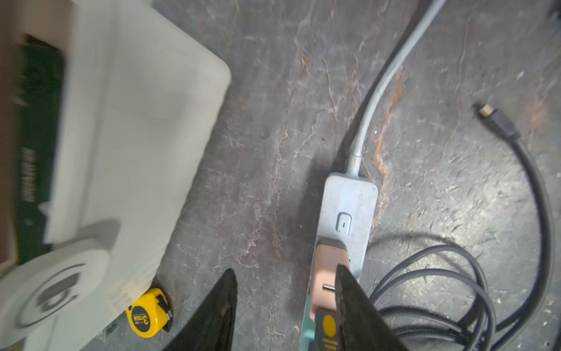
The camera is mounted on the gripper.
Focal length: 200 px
In this image, which is closer: the pink charger seen at (326,274) or the power strip seen at (349,201)? Use a full sentence.
=> Comparing the pink charger seen at (326,274) and the power strip seen at (349,201), the smaller distance from the camera belongs to the pink charger.
Quick one: is the yellow tape measure seen at (148,316) under 100 mm wide? True or false?
=> True.
What's the distance between the yellow tape measure seen at (148,316) and the pink charger seen at (326,274)? A rough figure will do. Use a full sentence.
=> Measured in 3D, the distance from the yellow tape measure seen at (148,316) to the pink charger seen at (326,274) is 272 mm.
